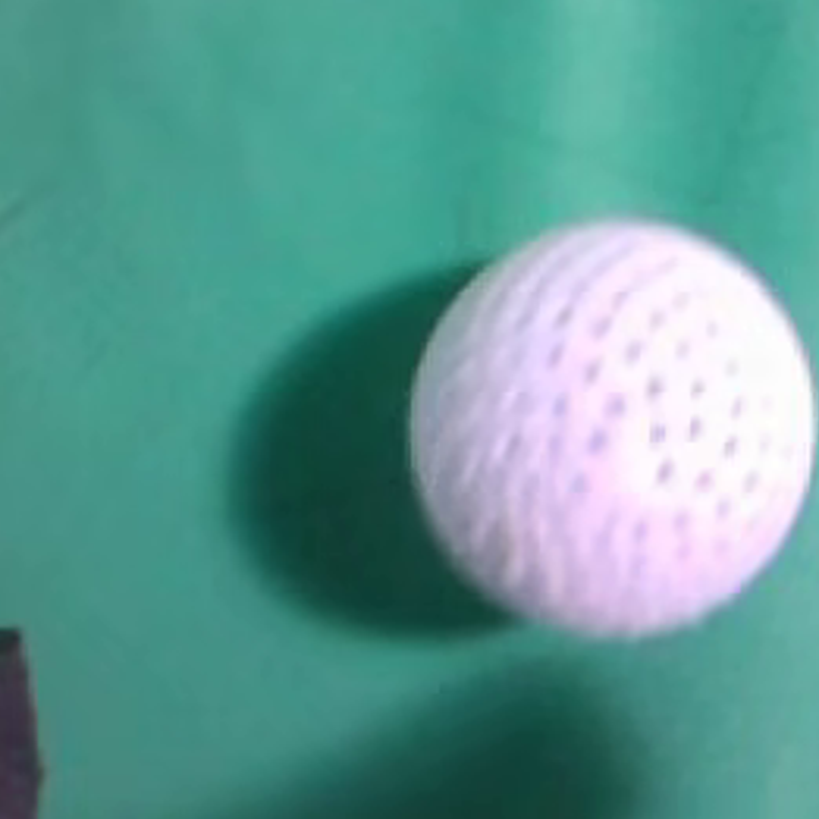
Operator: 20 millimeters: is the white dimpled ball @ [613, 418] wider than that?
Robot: yes
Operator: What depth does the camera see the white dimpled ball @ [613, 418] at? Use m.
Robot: ~0.138 meters
